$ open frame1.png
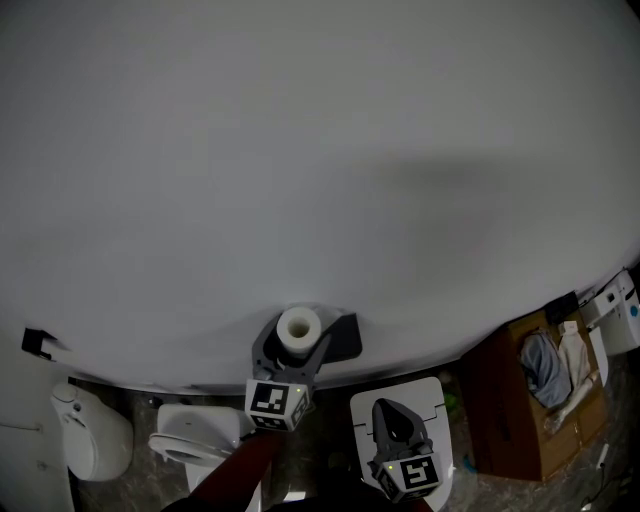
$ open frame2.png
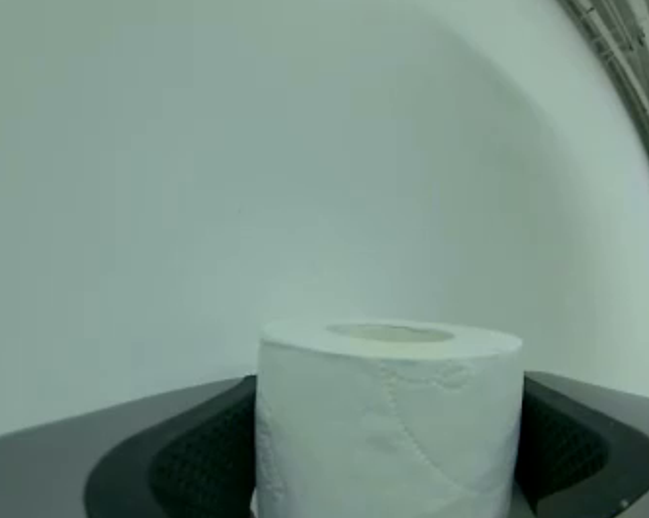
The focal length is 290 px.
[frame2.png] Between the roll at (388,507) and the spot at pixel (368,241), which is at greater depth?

I'd go with the spot at pixel (368,241).

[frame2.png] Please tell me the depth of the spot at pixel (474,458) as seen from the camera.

Somewhere near 5.5 cm.

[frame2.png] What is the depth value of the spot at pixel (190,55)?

It's 11.7 cm away.

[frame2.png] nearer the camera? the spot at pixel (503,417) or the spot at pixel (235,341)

Looks like the spot at pixel (503,417).

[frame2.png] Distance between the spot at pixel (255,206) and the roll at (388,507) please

I get 11.1 cm.

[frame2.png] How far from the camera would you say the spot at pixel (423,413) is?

Estimated at 5.2 cm.

